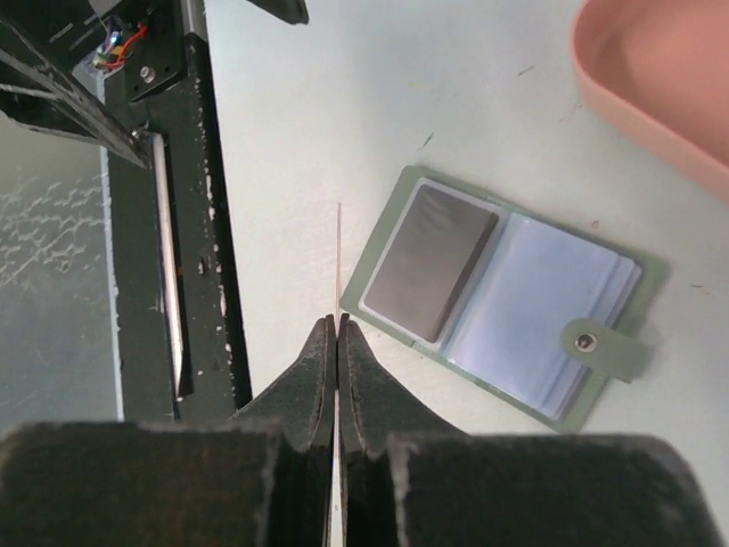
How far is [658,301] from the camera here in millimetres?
259

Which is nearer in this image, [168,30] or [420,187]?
[420,187]

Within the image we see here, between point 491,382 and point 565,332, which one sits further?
point 491,382

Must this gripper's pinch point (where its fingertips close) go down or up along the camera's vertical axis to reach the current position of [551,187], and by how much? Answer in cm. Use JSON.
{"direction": "up", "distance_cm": 6.7}

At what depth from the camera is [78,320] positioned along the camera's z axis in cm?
44.6

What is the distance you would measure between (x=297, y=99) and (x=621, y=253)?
0.250 metres

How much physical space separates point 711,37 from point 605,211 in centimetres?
10.2

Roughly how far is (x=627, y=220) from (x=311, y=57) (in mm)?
252

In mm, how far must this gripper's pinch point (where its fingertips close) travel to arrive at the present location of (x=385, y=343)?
173

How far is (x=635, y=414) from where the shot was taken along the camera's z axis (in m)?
0.256

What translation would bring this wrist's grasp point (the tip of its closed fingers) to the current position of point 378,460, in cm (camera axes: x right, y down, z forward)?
(0.9, -0.2, -11.0)

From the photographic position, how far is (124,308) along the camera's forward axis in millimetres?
420

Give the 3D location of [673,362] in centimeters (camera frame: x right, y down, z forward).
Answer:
(15.6, 4.5, 25.2)

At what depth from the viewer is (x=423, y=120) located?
32.9cm

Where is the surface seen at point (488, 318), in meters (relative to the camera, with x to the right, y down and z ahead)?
(0.070, 0.026, 0.283)

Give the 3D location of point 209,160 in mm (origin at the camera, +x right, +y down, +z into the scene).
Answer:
(-131, -95, 407)

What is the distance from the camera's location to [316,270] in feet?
1.146

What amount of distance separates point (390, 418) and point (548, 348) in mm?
213

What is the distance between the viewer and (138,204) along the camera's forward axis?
0.431 meters

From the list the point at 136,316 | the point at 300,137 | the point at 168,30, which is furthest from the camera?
the point at 168,30

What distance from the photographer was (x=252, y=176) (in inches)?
15.19

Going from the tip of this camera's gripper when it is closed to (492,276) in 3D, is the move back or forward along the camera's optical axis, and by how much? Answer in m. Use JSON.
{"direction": "forward", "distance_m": 0.135}

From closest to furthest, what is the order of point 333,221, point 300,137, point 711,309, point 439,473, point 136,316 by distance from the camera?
point 439,473
point 711,309
point 333,221
point 300,137
point 136,316

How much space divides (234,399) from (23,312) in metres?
0.286

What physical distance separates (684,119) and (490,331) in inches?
5.90

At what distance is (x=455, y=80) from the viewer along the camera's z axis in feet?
1.059

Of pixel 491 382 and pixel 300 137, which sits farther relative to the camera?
pixel 300 137
